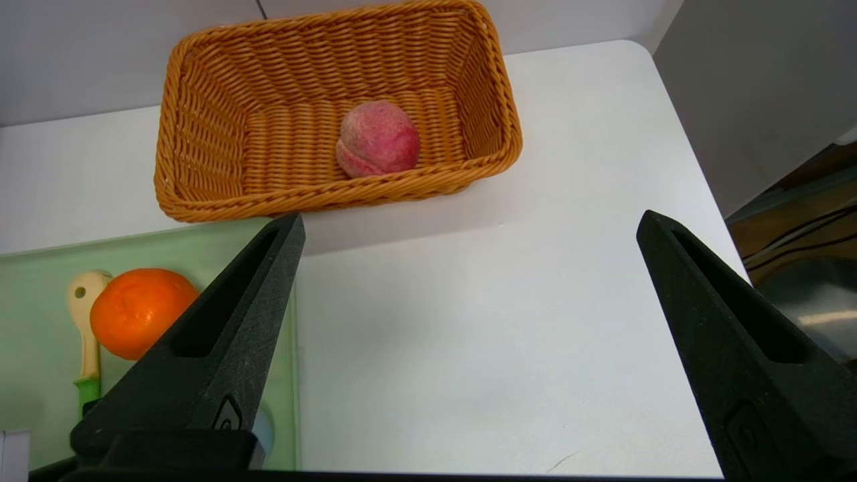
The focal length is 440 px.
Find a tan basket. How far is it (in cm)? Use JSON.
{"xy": [269, 77], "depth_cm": 43.7}
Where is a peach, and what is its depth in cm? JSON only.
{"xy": [379, 136], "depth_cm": 35.8}
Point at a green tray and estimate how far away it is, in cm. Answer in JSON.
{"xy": [195, 250], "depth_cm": 41.3}
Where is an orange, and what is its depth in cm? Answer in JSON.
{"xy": [147, 296], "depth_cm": 32.2}
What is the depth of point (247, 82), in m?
0.437
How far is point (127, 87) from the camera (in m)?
0.456
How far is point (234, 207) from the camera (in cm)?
33.3
